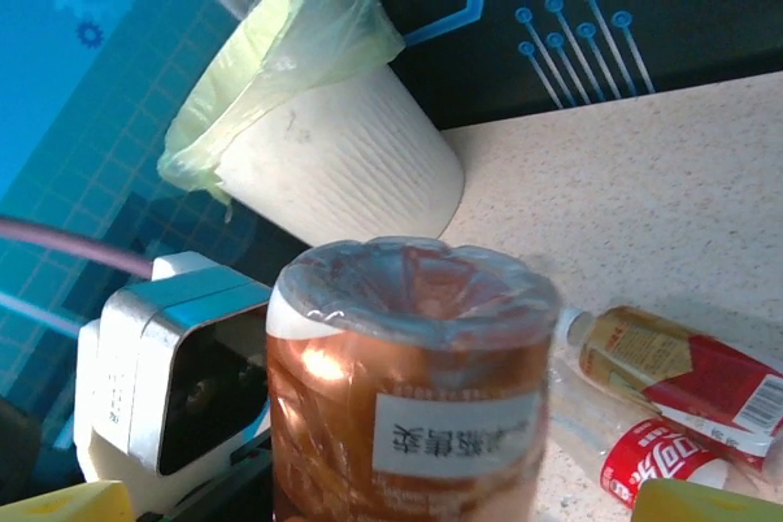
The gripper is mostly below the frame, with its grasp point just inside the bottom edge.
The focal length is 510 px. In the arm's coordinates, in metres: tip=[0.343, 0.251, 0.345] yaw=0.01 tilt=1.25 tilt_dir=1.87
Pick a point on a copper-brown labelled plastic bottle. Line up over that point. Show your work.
Copper-brown labelled plastic bottle: at (410, 429)
Where the gripper would land: (380, 505)
Offset right in the picture ≈ 0.016 m
Offset up in the picture ≈ 0.006 m
Picture right, in the arm's axes = (cos(yaw), sin(yaw)) = (cos(0.01), sin(0.01)) = (1.000, 0.010)
Picture up, in the arm's axes = (-sin(yaw), cos(yaw)) = (-0.010, 1.000)
Move = offset right × picture right + offset up × picture up = 0.016 × (1.000, 0.010) + 0.006 × (-0.010, 1.000) = (0.016, 0.006) m
Target = tip + move = (0.343, 0.251) + (0.016, 0.006) = (0.359, 0.257) m
Length of the move = √(0.016² + 0.006²) = 0.017 m
Lined up already (within 0.02 m)? 0.017 < 0.02, so yes
